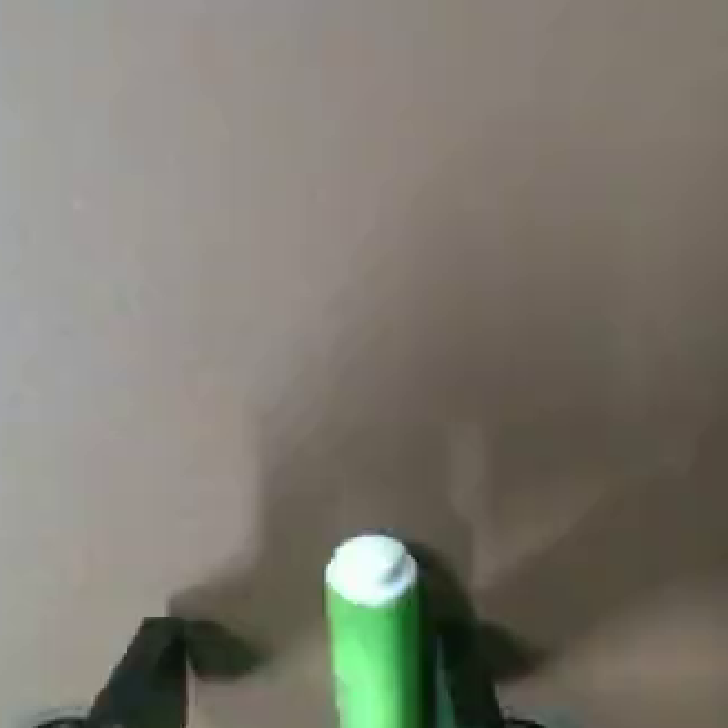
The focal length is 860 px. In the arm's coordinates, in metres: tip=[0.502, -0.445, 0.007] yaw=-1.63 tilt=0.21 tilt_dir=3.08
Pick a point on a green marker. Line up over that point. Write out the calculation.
Green marker: at (373, 582)
Spot straight below the gripper: (313, 654)
Offset right in the image ≈ 0.012 m
Offset up in the image ≈ 0.023 m
Image right, in the arm's axes = (cos(yaw), sin(yaw)) = (cos(-1.63), sin(-1.63)) = (-0.059, -0.998)
Image up, in the arm's axes = (-sin(yaw), cos(yaw)) = (0.998, -0.059)
Move = offset right × image right + offset up × image up = 0.012 × (-0.059, -0.998) + 0.023 × (0.998, -0.059) = (0.022, -0.013) m
Target = tip + move = (0.502, -0.445) + (0.022, -0.013) = (0.524, -0.458) m
Length of the move = √(0.022² + (-0.013)²) = 0.026 m
Lined up before the move (within 0.02 m)? 0.026 ≥ 0.02, so no
